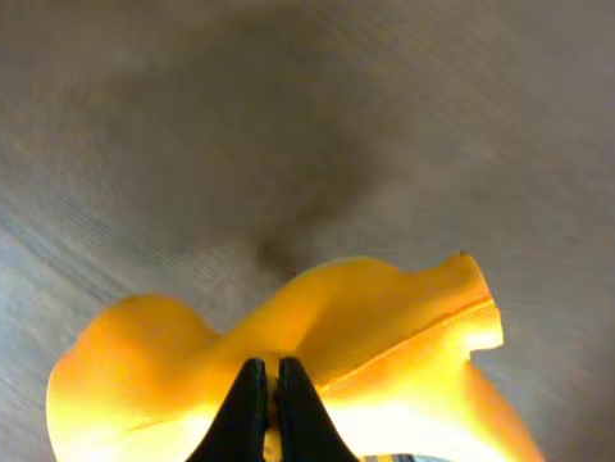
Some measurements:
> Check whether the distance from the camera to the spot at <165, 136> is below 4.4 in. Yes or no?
no
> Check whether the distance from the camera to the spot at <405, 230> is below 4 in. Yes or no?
no
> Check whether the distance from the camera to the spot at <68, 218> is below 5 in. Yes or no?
no
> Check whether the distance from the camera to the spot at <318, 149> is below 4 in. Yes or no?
no
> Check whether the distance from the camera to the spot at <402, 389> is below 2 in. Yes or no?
no
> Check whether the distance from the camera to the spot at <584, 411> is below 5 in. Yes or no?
no
